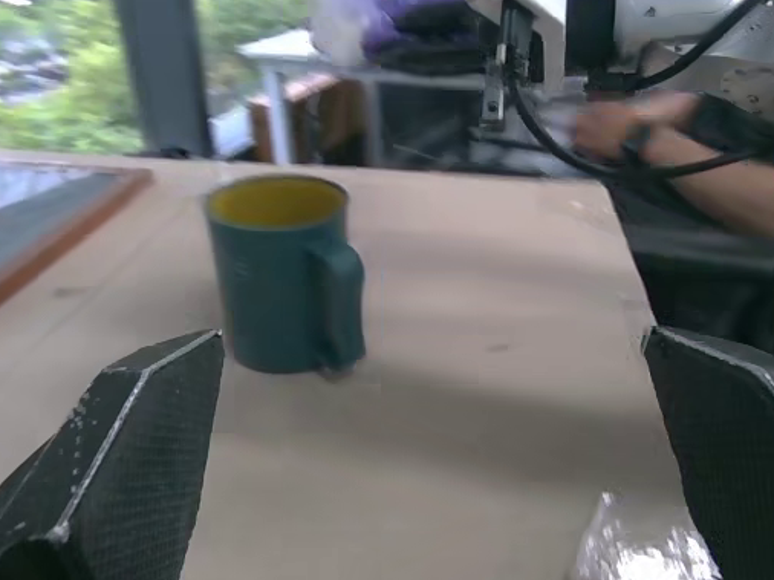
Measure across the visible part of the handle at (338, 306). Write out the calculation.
Real size ≈ 2.2 cm
Endpoints: (322, 308), (362, 304)
Apparent size = √((362 − 322)² + (308 − 304)²) = 40 px
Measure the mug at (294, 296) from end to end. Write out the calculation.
Real size ≈ 11.3 cm
Endpoints: (273, 176), (308, 371)
Apparent size = √((308 − 273)² + (371 − 176)²) = 198 px
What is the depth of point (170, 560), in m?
0.08
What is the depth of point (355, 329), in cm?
32.9
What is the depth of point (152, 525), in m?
0.07
